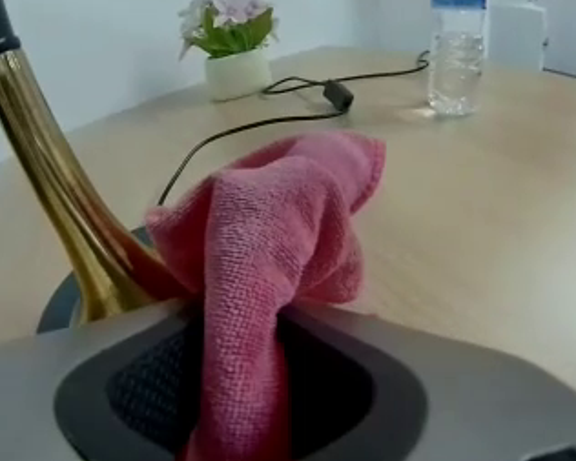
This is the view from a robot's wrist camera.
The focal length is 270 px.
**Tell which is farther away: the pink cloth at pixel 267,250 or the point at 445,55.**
When the pink cloth at pixel 267,250 and the point at 445,55 are compared by camera distance, the farther is the point at 445,55.

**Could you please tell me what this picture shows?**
A crumpled pink cloth is held up close to the camera above a light wooden table, with a brass-coloured stem on a dark base, a black cable, a potted flower plant and a clear plastic bottle around it.

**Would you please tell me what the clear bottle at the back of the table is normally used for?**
Holding drinking water

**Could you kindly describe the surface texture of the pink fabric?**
Fuzzy, looped pile

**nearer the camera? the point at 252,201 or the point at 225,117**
Comparing the point at 252,201 with the point at 225,117, the nearer to the camera is the point at 252,201.

